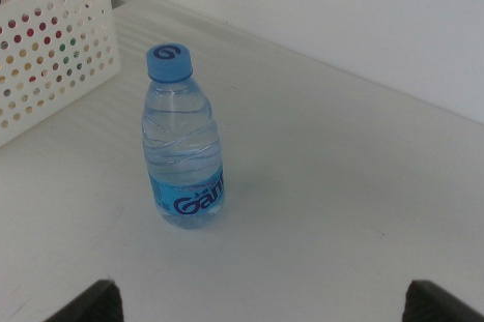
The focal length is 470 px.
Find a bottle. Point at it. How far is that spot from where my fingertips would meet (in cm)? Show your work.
Where the fingertips would meet: at (265, 310), depth ≈ 11.9 cm
Bottle: at (182, 146), depth ≈ 35.7 cm
Forward = object depth − fingertip depth = 35.7 − 11.9 = 23.8 cm
Right of the fingertips ≈ -5.0 cm
Down from the fingertips ≈ -6.1 cm
Straight-line distance = √(forward² + right² + down²) = √(23.8² + (-5.0)² + (-6.1)²) = 25.1 cm
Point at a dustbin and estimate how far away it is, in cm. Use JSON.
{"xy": [2, 72], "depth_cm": 47.0}
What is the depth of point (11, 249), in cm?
41.6
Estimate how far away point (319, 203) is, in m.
0.445
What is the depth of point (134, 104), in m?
0.566
